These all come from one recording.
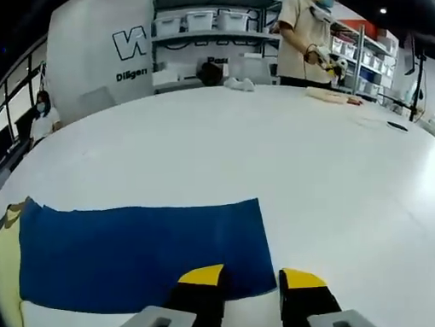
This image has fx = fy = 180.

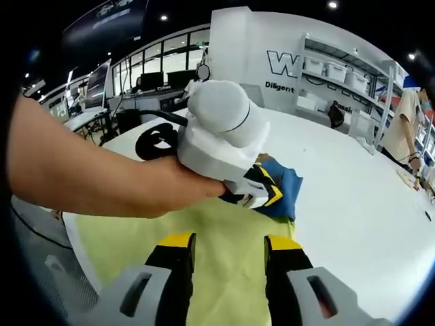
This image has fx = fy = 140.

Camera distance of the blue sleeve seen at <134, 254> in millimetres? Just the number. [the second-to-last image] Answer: 130
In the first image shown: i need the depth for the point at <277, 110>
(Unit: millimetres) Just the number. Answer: 474
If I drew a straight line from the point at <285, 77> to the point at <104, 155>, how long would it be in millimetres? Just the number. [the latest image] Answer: 2704
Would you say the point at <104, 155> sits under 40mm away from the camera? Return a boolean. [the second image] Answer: False
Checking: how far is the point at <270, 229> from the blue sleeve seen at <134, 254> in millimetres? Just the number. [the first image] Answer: 122
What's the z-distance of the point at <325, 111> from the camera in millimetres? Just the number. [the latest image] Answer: 1718
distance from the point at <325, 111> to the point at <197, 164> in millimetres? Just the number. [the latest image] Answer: 2436
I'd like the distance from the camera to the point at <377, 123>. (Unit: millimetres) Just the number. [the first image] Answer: 446
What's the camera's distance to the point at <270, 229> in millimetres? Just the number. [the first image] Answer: 145
